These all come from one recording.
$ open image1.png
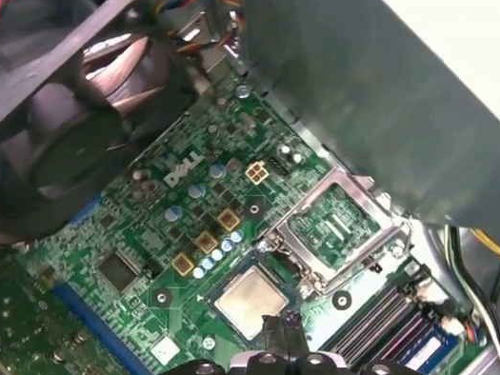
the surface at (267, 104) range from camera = 226 millimeters
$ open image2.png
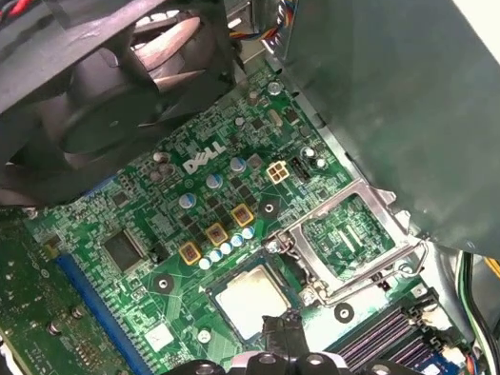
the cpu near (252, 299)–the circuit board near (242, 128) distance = 99 millimeters
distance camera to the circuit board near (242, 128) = 221 millimeters
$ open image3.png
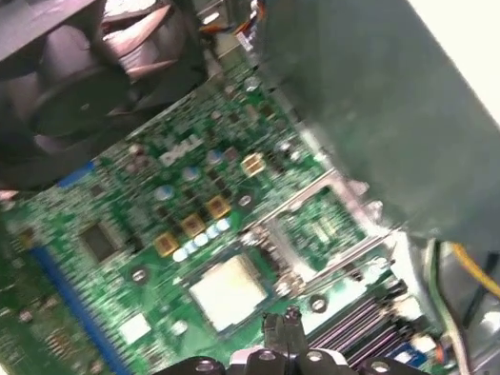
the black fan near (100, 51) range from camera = 116 millimeters
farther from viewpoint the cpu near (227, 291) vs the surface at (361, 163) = The cpu near (227, 291)
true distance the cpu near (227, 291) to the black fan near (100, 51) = 148 millimeters
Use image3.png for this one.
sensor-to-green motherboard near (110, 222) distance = 222 millimeters
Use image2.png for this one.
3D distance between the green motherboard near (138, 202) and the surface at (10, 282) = 75 millimeters
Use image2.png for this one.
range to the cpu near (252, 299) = 215 millimeters
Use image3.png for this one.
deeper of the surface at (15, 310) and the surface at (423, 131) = The surface at (15, 310)
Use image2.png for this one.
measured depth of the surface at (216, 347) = 219 millimeters
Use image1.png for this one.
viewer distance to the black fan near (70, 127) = 113 millimeters
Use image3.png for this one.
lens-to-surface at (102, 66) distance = 116 millimeters
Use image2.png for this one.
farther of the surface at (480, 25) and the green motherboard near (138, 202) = The green motherboard near (138, 202)
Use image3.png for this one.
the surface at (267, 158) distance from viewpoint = 225 millimeters
